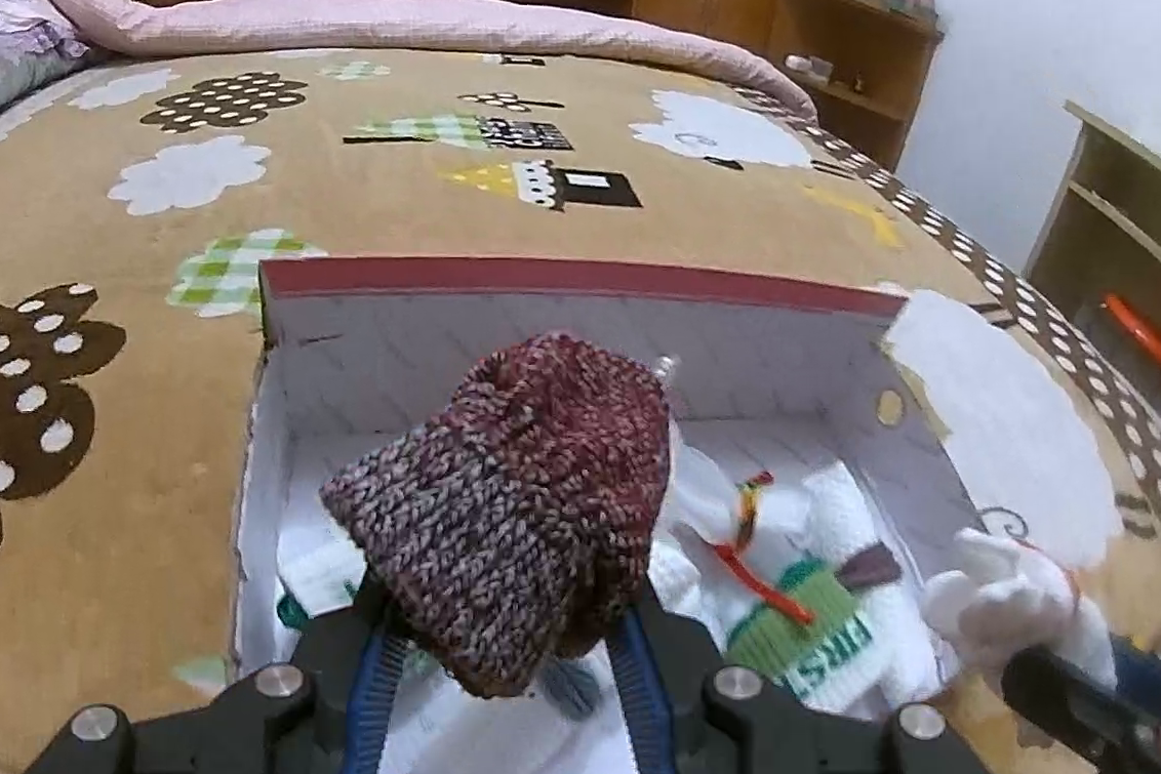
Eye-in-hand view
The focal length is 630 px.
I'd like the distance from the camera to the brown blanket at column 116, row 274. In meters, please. 0.372
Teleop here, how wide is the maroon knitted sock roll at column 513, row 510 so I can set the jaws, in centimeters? 4.5
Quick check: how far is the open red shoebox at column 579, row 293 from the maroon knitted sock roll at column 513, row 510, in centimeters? 14.8
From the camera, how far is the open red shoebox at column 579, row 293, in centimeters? 22.6
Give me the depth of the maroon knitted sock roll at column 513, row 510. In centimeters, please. 9.1
